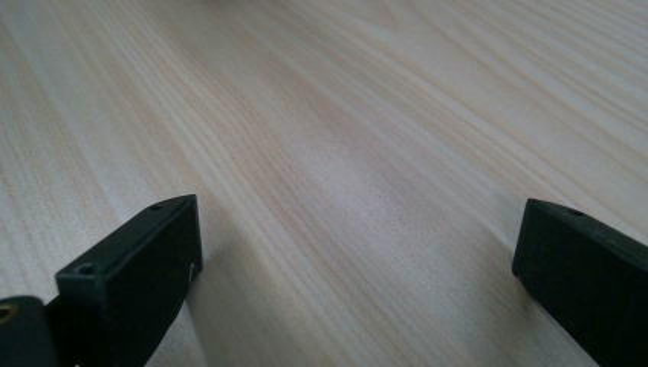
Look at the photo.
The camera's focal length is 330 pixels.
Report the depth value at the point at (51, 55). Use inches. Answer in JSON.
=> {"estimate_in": 5.5}
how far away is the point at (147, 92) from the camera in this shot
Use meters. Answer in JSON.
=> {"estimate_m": 0.130}
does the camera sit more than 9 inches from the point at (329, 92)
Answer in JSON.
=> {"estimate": false}
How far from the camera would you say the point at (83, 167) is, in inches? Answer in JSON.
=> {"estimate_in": 4.5}
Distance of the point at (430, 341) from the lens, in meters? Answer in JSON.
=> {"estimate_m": 0.089}
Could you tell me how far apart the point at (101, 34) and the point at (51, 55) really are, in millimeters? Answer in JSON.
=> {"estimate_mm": 22}
